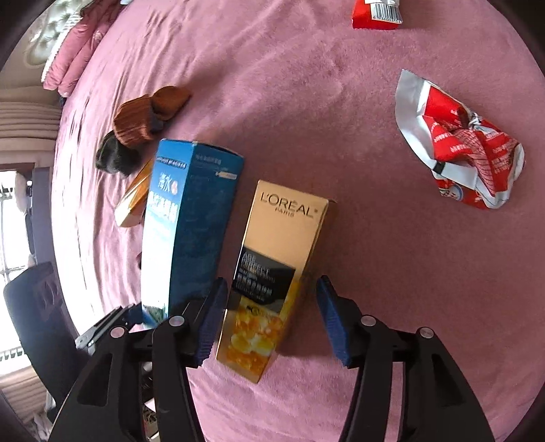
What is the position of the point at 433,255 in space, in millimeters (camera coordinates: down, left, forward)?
(15, -93, 93)

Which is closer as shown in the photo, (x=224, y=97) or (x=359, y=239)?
(x=359, y=239)

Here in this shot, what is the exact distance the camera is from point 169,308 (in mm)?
129

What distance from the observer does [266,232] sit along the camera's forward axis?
98 mm

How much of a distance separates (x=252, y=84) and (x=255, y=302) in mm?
150

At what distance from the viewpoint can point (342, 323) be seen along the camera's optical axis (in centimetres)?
7.8

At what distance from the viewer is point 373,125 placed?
0.100 meters

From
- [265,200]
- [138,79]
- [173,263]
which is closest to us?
[265,200]

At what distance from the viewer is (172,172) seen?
11.2cm

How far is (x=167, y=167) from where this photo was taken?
115mm

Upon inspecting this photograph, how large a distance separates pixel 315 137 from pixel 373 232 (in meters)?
0.066

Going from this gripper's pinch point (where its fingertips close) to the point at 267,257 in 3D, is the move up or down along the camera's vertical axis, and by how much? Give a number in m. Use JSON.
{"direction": "up", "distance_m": 0.023}

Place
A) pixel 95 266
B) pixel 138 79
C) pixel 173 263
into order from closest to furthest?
pixel 173 263 < pixel 138 79 < pixel 95 266

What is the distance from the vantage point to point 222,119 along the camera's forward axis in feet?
0.475

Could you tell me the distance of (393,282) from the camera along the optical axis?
0.343ft

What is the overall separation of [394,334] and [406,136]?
0.301 ft

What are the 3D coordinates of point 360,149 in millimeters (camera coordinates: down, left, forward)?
(-46, -51, 106)

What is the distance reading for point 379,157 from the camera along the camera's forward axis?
0.334ft

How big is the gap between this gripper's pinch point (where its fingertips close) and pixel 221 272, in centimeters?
4.8

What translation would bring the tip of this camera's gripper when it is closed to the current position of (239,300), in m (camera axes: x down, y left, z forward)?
(0.003, 0.019, -0.020)

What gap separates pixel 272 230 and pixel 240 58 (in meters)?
0.149

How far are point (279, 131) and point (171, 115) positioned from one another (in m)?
0.116

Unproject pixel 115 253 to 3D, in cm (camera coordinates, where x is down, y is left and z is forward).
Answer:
(3.8, 23.1, 24.6)

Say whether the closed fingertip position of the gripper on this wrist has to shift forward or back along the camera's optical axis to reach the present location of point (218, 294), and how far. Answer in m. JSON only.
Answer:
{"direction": "back", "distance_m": 0.022}

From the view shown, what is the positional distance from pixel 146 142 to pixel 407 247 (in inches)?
9.98

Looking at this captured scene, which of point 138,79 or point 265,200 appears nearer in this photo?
point 265,200

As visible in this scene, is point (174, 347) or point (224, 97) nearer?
point (174, 347)
